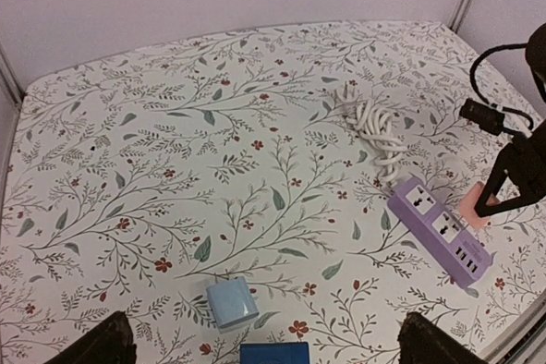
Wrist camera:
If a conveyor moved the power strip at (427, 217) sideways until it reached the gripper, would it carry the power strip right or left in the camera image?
Left.
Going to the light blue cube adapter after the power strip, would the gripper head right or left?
Left.
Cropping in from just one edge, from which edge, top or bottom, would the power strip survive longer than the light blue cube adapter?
Bottom.
